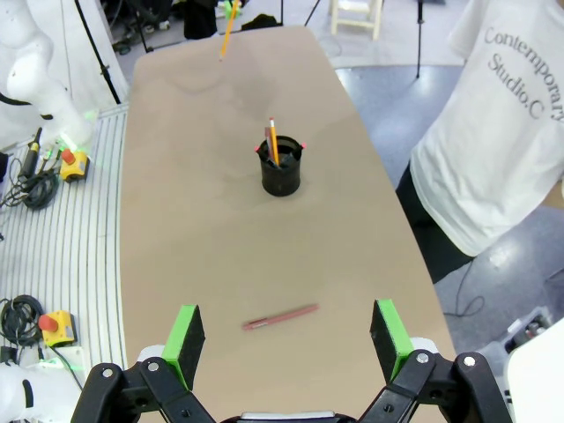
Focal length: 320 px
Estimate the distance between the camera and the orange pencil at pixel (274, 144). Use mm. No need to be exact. The depth is 603 millimeters.
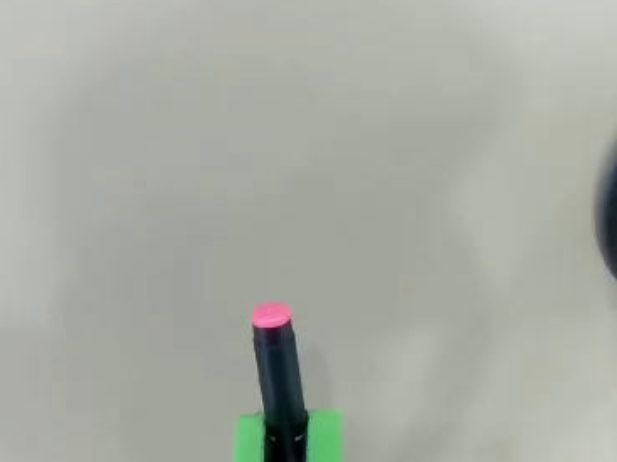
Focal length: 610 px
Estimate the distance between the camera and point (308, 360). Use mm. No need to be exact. The depth is 200 millimeters.
